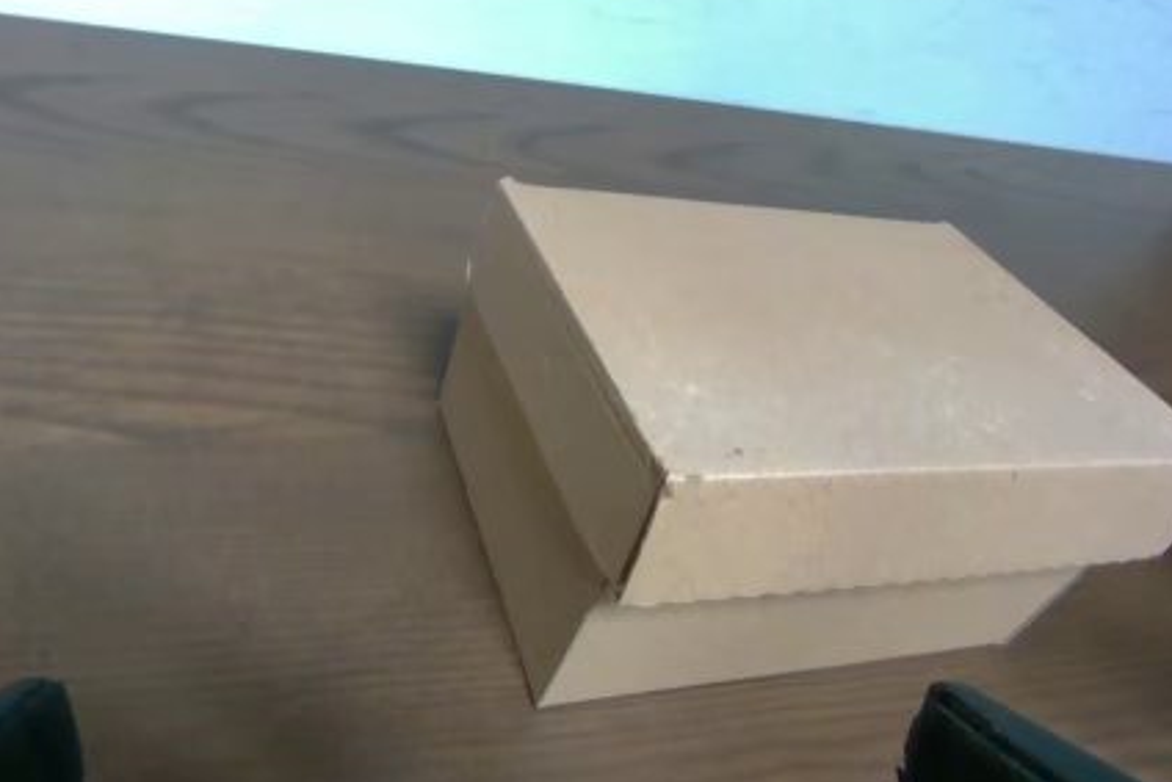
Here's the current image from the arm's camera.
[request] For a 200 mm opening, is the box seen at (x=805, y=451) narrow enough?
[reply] Yes
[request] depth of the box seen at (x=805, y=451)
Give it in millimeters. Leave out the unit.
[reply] 215
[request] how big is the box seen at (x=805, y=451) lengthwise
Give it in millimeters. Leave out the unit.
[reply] 222
